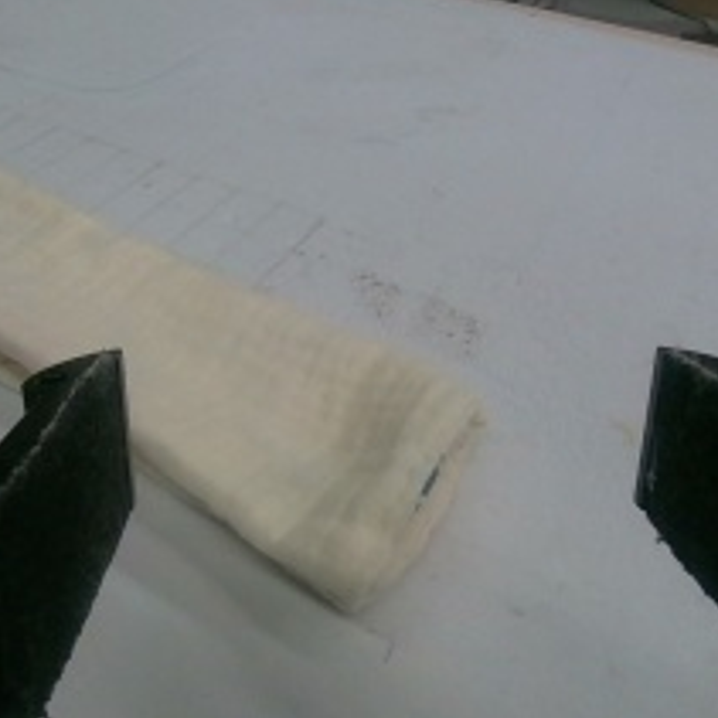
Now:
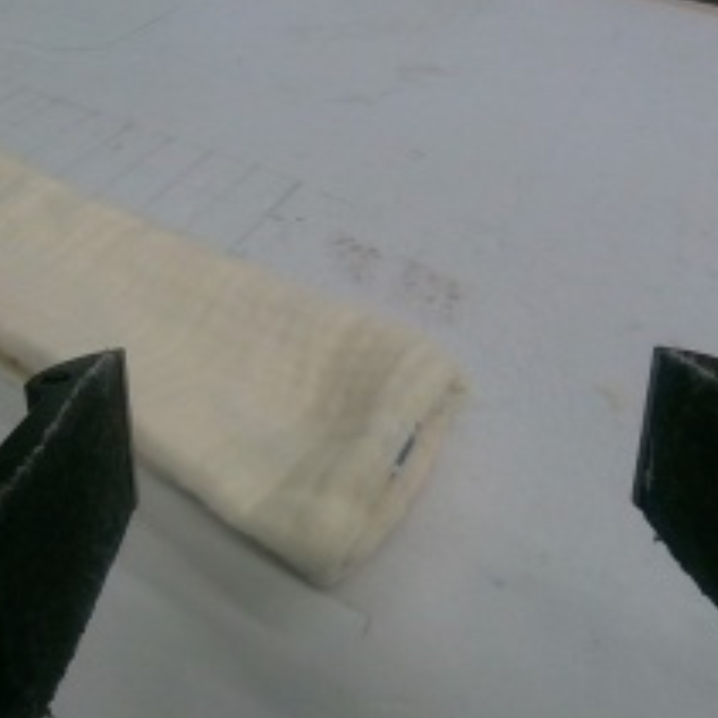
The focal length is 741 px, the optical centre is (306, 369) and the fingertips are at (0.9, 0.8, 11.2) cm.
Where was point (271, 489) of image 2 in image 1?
[300, 518]
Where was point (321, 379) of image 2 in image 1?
[347, 412]
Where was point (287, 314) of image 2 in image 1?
[313, 348]
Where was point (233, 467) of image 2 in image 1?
[263, 497]
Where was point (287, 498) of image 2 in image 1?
[316, 526]
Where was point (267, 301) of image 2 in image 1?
[293, 335]
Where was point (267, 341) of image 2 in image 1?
[294, 375]
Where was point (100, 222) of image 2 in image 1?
[132, 258]
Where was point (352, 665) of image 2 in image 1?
[375, 689]
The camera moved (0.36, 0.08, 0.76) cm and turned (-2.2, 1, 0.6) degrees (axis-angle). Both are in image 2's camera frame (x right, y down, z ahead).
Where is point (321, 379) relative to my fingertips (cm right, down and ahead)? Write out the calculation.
In image 1: (347, 412)
Lens distortion: small
Without the rotation = (347, 412) rotated by (2.2, -1, -0.6) degrees = (334, 383)
Shift in x = 334 - 321 = 13 px
Pixels from centre = 334 - 306 = 28 px
Depth = (focal length * move right - pixels from centre * move ahead) / shift = (741 * 0.36 - 28 * 0.76) / 13 = (266.76 - 21.28) / 13 = 245.48 / 13 = 18.9 cm
Right of the camera = (x - centre x) * depth / focal length = (321 - 306) * 18.9 / 741 = 0.4 cm
Down from the camera = (y - centre y) * depth / focal length = (379 - 369) * 18.9 / 741 = 0.3 cm
Offset = (right, down, depth) - fingertips = (0.4, 0.3, 18.9) - (0.9, 0.8, 11.2) = (-0.5, -0.5, 7.7) cm
Between the fingers? no
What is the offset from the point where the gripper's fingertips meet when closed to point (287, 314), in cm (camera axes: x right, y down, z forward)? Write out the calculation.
In image 1: (313, 348)
Lens distortion: small
Without the rotation = (313, 348) rotated by (2.2, -1, -0.6) degrees = (300, 319)
Shift in x = 300 - 287 = 13 px
Pixels from centre = 300 - 306 = -6 px
Depth = (focal length * move right - pixels from centre * move ahead) / shift = (741 * 0.36 - (-6) * 0.76) / 13 = (266.76 - (-4.56)) / 13 = 271.32 / 13 = 20.9 cm
Right of the camera = (x - centre x) * depth / focal length = (287 - 306) * 20.9 / 741 = -0.5 cm
Down from the camera = (y - centre y) * depth / focal length = (314 - 369) * 20.9 / 741 = -1.6 cm
Offset = (right, down, depth) - fingertips = (-0.5, -1.6, 20.9) - (0.9, 0.8, 11.2) = (-1.4, -2.4, 9.7) cm
Between the fingers? no
